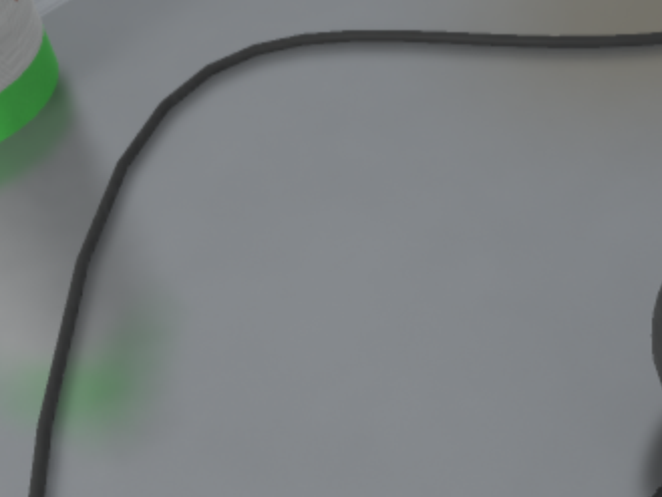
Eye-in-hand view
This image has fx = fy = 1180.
Which one is deeper in the image, pixel (196, 69) or pixel (176, 409)? Answer: pixel (196, 69)
Is pixel (351, 244) nearer than 5 inches to the camera or not? Answer: No
What's the camera depth reading for pixel (518, 222) in inches? Answer: 12.1
For the log: distance between pixel (518, 222) and pixel (351, 244) in inches? Answer: 1.7
